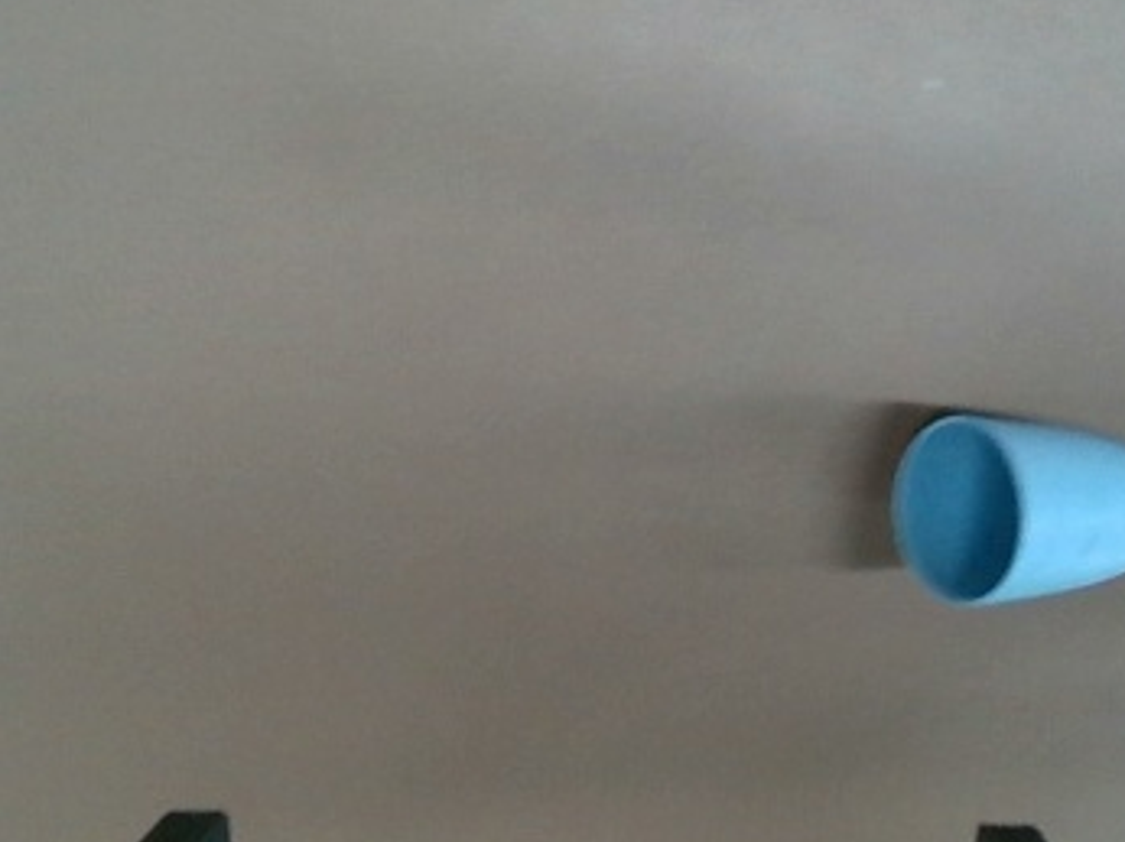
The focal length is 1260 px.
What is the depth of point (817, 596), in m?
0.55
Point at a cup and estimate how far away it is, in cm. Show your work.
Pixel: (1032, 508)
Edge pixels: (1022, 600), (1046, 423)
Span in pixels = sqrt((1046 - 1022)^2 + (600 - 423)^2) = 179 px
Physical span: about 7.4 cm
Distance = focal length * physical span / span in pixels = 1260 * 7.4 / 179 = 52.1 cm
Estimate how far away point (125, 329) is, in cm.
40.8
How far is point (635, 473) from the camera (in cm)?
49.7
